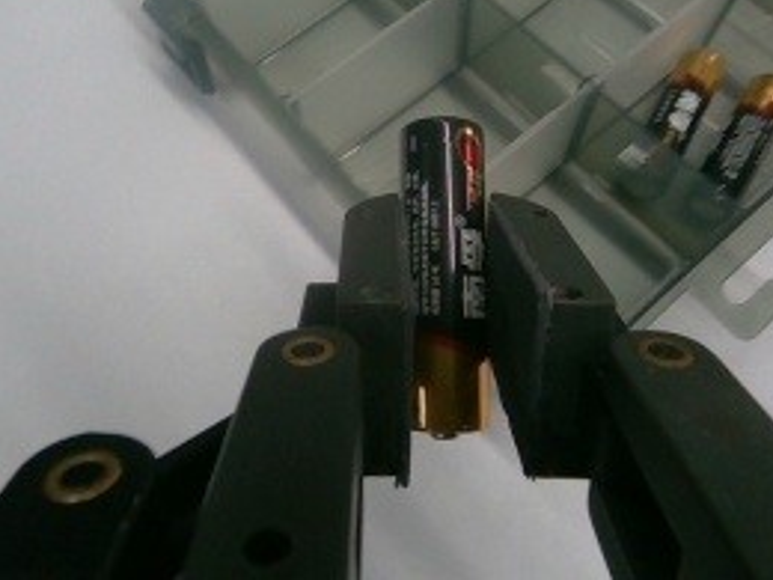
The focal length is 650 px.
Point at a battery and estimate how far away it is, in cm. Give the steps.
Location: (441, 141)
Edge pixels: (441, 117), (449, 435)
Size in the image = √((449 - 441)² + (435 - 117)²) = 318 px
Physical size ≈ 5.3 cm
Depth = focal length · physical size / size in the image = 650 · 5.3 / 318 = 10.8 cm
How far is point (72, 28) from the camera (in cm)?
24.1
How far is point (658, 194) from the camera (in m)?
0.172
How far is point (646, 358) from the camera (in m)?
0.069
